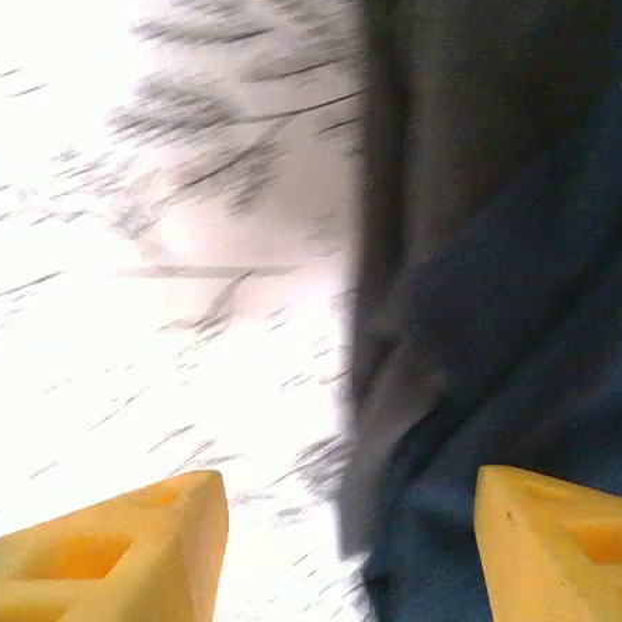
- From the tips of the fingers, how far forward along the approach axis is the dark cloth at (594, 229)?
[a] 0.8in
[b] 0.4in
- a
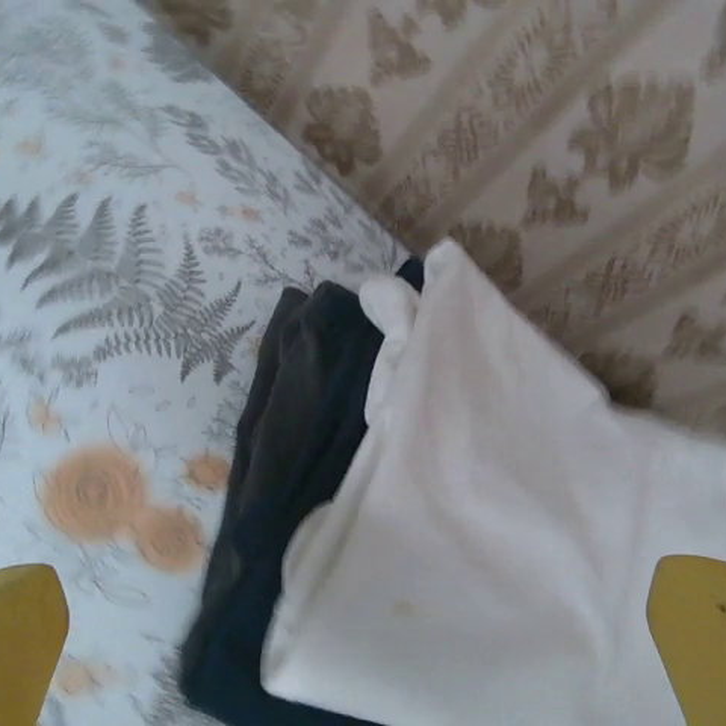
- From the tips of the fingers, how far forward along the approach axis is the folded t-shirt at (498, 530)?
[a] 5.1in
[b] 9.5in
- a
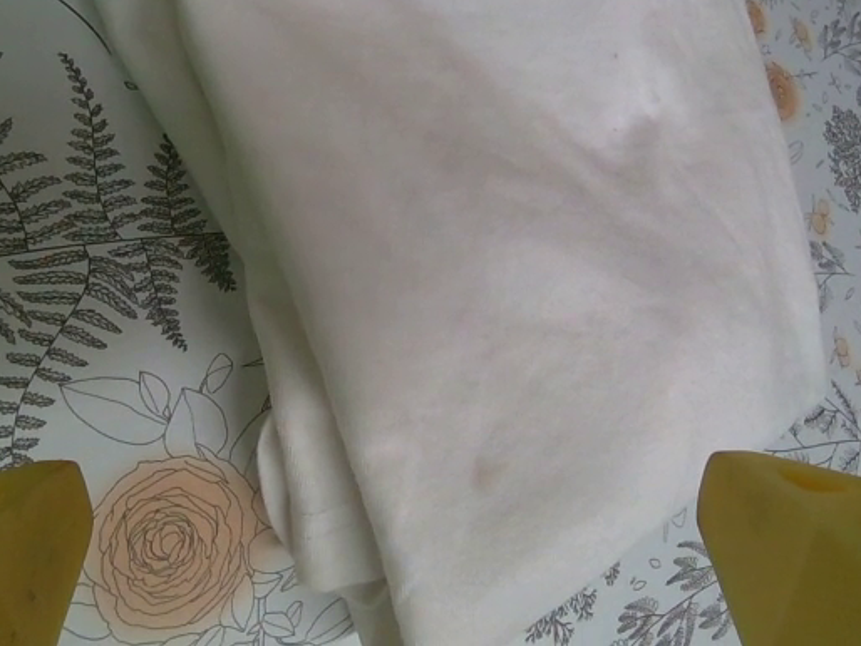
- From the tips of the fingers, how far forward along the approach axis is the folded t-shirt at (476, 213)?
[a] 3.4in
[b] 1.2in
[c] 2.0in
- a
